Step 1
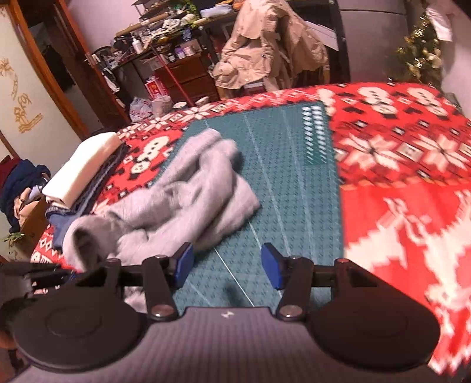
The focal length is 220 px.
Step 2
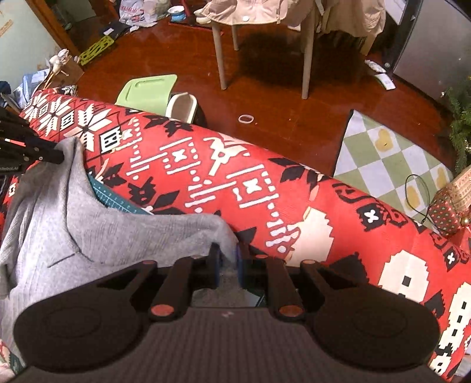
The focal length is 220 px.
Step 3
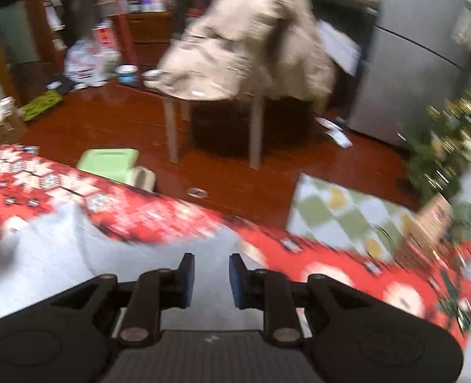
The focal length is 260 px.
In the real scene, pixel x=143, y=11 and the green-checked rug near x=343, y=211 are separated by 162.4 cm, point to point.
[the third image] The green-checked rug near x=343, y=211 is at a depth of 100.0 cm.
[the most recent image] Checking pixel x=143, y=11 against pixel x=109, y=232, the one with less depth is pixel x=109, y=232.
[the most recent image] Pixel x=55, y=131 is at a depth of 130.9 cm.
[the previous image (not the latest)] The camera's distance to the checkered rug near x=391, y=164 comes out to 65.9 cm.
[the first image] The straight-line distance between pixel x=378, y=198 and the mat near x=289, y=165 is 13.1 cm.
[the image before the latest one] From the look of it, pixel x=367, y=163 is 67.8 cm from the camera.
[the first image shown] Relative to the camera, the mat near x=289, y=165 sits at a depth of 29.3 cm.
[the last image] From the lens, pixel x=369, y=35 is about 91.5 cm away.
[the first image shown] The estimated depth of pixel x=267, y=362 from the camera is 3.8 cm.
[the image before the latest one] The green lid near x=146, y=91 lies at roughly 50.7 cm from the camera.
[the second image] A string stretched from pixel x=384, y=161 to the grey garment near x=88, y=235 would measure 89.5 cm.
